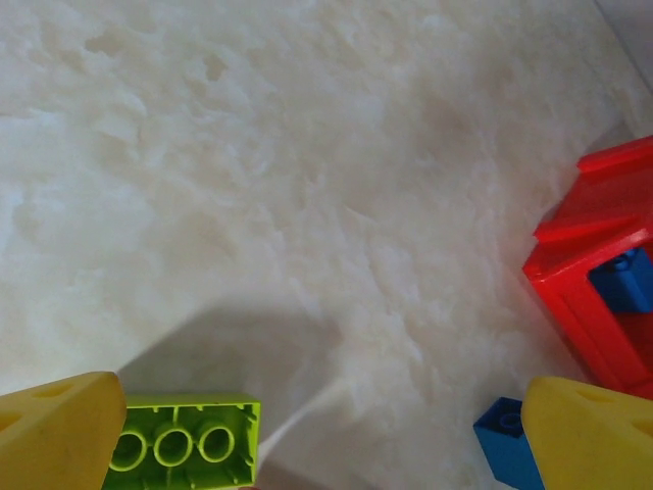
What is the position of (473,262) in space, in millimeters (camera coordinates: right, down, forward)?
(101, 9, 262)

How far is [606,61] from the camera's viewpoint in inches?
15.25

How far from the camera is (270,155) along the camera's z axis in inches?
8.08

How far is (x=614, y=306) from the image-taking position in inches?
12.21

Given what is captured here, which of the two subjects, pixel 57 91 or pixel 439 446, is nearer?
pixel 57 91

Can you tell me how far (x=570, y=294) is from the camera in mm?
244

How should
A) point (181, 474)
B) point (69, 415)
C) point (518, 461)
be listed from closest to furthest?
point (69, 415)
point (181, 474)
point (518, 461)

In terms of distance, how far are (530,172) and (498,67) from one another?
0.08 meters

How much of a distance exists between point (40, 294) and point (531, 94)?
1.161 feet

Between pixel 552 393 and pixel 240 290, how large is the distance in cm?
13.6

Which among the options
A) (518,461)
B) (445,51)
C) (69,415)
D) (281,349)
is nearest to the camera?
(69,415)

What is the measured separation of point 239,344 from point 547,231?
22.7 centimetres

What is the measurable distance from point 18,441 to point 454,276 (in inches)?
9.13

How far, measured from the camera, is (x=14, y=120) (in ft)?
0.51

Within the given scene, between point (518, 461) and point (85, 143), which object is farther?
point (518, 461)

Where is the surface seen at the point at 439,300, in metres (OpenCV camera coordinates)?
(0.073, 0.032, 0.244)

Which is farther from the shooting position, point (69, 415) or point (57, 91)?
point (57, 91)

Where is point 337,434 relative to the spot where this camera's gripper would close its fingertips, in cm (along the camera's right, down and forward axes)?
(0.8, 5.9, 10.6)

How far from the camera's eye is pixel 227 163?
0.635 ft

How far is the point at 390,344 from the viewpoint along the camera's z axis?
0.22 metres

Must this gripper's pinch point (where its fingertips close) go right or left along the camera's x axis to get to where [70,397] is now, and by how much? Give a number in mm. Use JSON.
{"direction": "left", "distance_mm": 49}

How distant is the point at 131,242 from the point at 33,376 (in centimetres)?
6.0

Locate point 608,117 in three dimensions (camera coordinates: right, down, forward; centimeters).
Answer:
(27.2, -12.3, 37.4)

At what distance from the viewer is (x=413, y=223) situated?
243 millimetres

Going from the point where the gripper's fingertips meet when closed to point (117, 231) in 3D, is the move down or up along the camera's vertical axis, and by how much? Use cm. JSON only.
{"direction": "up", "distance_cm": 4.1}

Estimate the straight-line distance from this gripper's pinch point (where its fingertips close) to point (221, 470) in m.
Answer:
0.09

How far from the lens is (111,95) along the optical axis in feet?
0.57
